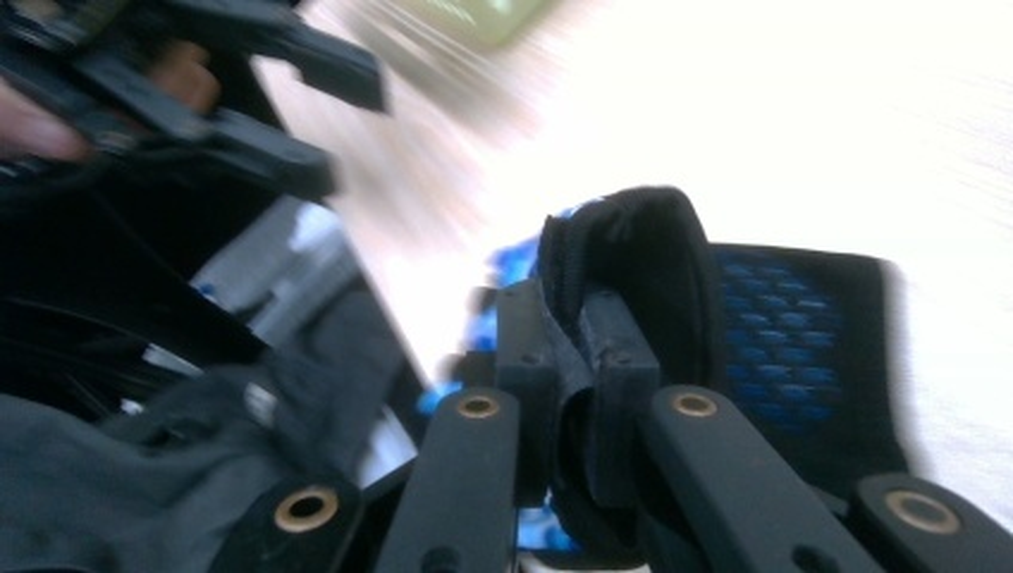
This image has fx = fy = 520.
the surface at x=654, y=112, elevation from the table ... 0.0 cm.
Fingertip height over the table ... 5.9 cm.
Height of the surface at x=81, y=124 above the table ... 11.7 cm.
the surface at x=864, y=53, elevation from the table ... 0.0 cm.
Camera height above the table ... 15.0 cm.
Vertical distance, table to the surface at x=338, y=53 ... 7.7 cm.
